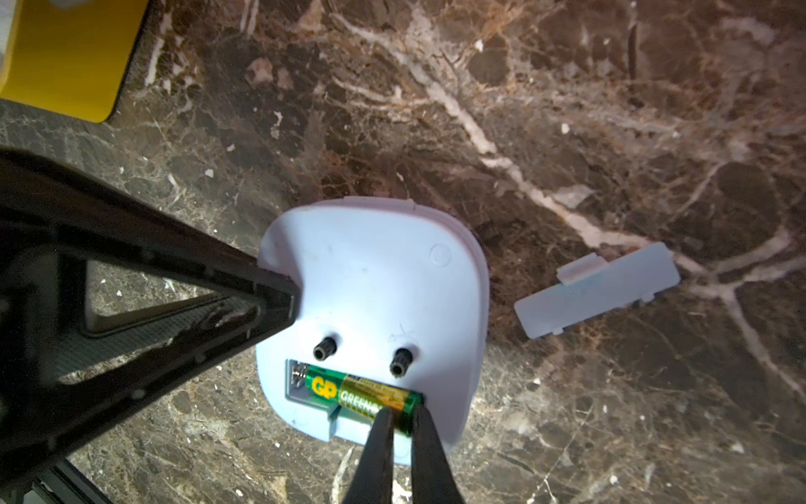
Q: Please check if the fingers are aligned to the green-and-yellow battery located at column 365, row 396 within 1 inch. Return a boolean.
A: true
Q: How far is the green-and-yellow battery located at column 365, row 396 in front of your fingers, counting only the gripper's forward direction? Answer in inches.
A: Still 0.3 inches.
